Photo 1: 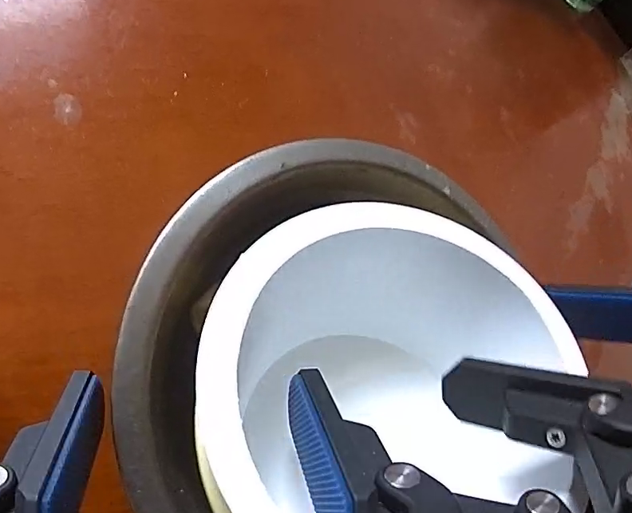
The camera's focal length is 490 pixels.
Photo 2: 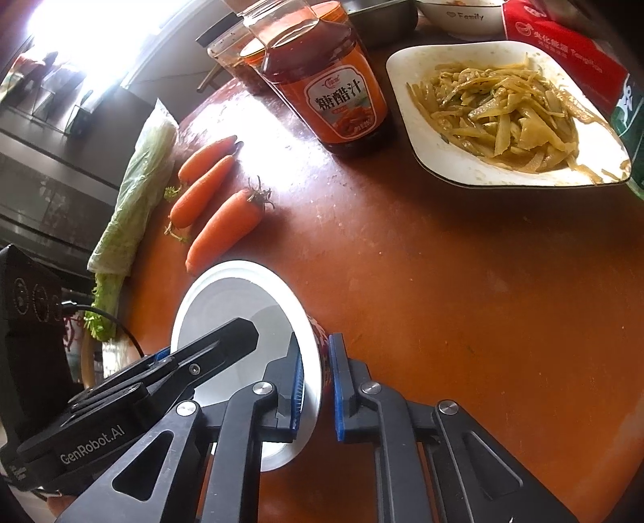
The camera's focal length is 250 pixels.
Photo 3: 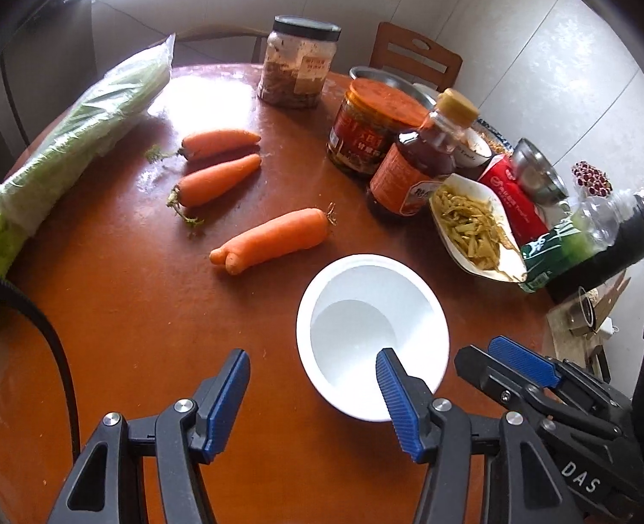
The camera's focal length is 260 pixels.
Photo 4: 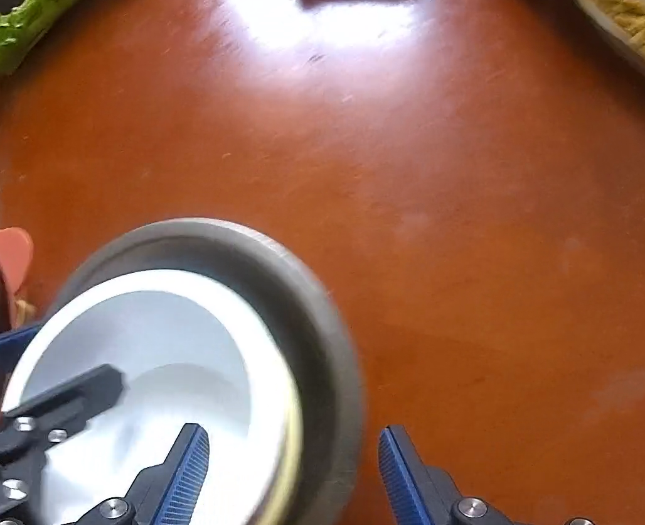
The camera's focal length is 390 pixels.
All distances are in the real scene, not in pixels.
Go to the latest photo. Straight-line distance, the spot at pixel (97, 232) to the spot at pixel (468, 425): 8.7 inches.
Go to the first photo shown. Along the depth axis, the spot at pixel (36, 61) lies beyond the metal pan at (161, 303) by 1.7 inches.
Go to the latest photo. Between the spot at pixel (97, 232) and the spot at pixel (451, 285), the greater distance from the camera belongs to the spot at pixel (97, 232).
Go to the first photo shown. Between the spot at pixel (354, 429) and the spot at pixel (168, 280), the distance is 2.1 inches.
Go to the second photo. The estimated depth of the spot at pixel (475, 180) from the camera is 3.6 inches.
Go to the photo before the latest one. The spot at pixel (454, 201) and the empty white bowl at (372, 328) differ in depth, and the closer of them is the empty white bowl at (372, 328).
